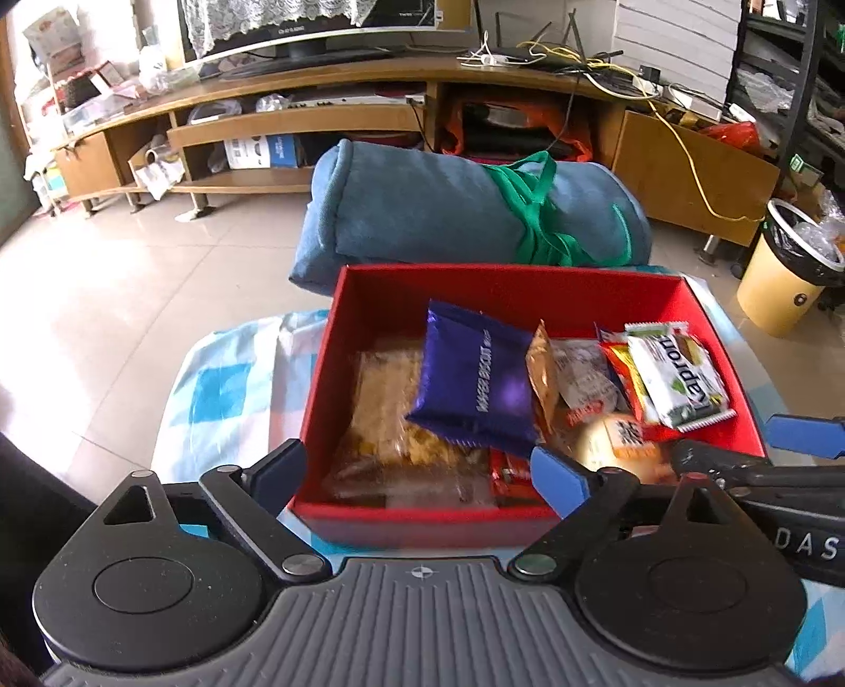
**In this picture, how far from the camera is the purple wafer biscuit pack? Answer in a sentence. Don't guess: give 'can't see it' if it isn't shown.**
The purple wafer biscuit pack sits about 22.5 cm away.

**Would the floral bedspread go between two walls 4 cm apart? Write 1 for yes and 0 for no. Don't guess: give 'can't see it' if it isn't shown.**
can't see it

